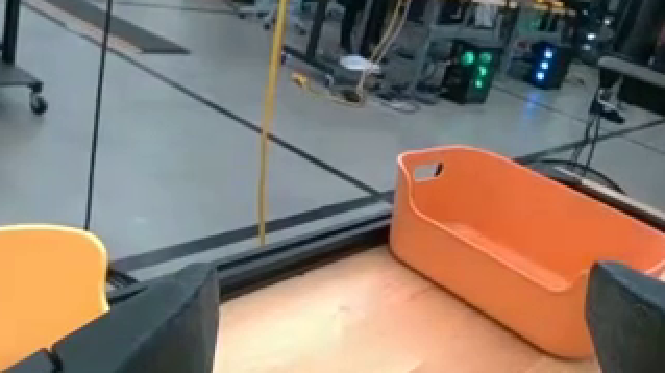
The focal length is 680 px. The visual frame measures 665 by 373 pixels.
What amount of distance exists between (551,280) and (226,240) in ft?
4.80

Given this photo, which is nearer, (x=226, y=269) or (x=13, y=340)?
(x=13, y=340)

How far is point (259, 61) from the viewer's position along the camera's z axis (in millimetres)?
3856

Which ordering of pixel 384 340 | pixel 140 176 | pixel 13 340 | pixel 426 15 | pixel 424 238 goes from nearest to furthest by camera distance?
1. pixel 13 340
2. pixel 384 340
3. pixel 424 238
4. pixel 140 176
5. pixel 426 15

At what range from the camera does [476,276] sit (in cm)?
48.2

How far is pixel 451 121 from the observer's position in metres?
3.74

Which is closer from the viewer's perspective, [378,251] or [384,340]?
[384,340]

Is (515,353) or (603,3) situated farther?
(603,3)

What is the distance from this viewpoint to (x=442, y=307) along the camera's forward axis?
1.583 feet

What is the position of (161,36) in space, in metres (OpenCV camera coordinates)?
(-0.980, -0.864, 3.862)

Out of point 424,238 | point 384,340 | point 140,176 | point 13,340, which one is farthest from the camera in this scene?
point 140,176

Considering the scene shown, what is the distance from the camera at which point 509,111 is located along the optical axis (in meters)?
4.28

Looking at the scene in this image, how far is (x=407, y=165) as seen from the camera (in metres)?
0.56

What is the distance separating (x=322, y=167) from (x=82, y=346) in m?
2.62

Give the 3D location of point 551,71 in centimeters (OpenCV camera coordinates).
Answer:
(140.8, -73.8, 430.4)

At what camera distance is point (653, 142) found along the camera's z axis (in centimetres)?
384.9

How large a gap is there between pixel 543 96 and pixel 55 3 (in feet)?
10.95

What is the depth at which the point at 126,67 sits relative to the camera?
3.19 meters

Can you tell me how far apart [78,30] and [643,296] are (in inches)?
153.41

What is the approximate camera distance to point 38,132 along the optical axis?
91.22 inches

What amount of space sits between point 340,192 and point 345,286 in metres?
2.02

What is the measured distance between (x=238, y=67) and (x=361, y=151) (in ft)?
3.51

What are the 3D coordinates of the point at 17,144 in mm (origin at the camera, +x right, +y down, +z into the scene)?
(-1024, -136, 2194)
